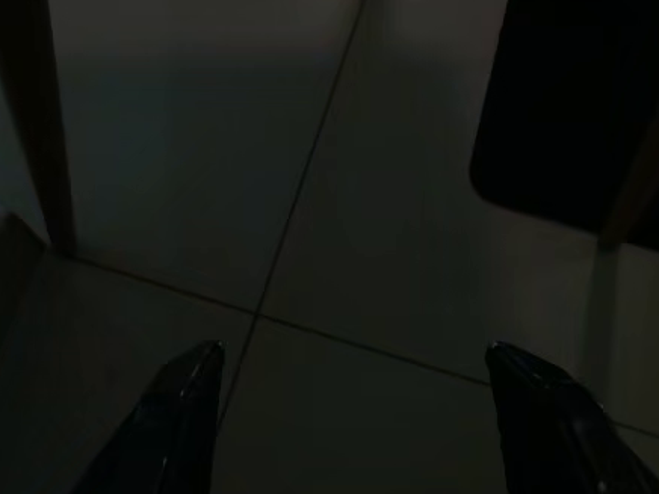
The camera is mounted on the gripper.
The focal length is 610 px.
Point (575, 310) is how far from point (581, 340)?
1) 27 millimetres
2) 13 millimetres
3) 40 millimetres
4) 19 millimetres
3

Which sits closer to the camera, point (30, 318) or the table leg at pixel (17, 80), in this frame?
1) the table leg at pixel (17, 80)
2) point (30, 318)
1

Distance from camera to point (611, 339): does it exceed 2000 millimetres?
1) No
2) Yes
1

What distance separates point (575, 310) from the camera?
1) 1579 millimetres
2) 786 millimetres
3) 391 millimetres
2

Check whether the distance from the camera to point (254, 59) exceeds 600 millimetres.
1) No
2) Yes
2

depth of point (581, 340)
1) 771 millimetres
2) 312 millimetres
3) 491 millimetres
1

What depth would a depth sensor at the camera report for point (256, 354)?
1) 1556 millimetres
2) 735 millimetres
2

